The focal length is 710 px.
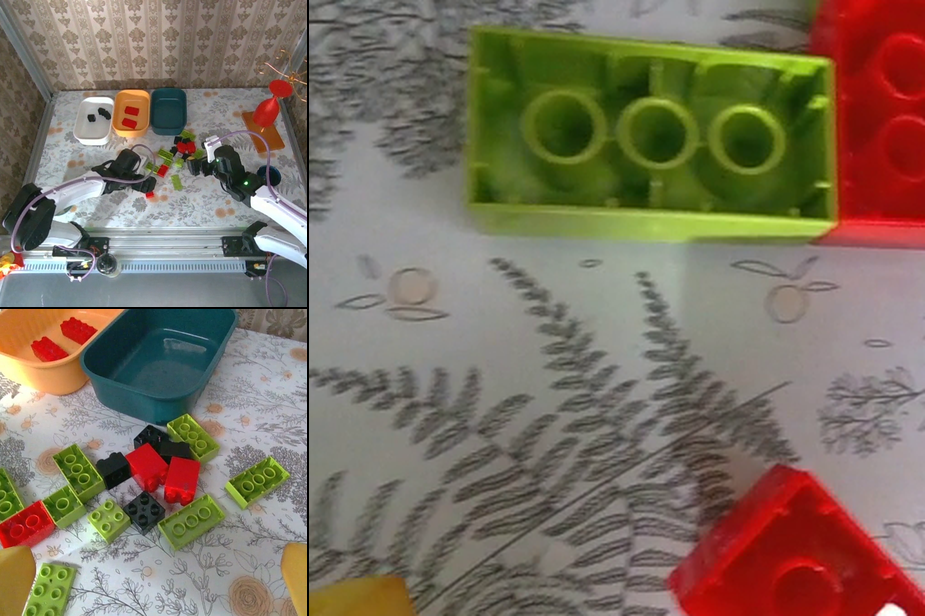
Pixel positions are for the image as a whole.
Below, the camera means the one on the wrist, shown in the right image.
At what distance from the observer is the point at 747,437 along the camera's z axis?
0.459 feet

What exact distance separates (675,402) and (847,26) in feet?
0.259

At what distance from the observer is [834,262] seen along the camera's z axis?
0.146 metres

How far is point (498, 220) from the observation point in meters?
0.126

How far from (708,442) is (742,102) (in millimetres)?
66

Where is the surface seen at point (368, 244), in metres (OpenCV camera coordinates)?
(-0.046, -0.012, 0.141)

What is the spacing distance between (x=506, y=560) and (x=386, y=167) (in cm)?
7.8

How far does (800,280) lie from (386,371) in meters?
0.083

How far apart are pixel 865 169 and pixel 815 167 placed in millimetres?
10

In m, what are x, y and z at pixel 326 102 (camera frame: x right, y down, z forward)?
(-0.054, -0.039, 0.144)

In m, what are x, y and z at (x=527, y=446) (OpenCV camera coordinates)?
(-0.017, 0.026, 0.138)

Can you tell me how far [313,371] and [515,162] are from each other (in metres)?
0.054

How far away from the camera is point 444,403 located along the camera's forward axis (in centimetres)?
13.8

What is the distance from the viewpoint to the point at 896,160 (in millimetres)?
130

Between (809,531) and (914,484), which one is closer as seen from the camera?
(809,531)

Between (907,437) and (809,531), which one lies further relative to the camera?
(907,437)

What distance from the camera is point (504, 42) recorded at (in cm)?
12.5

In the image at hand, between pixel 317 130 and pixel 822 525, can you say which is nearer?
pixel 822 525

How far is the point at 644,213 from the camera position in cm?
12.0

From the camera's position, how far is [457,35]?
0.148 metres

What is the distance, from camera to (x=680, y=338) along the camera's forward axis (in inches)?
5.59
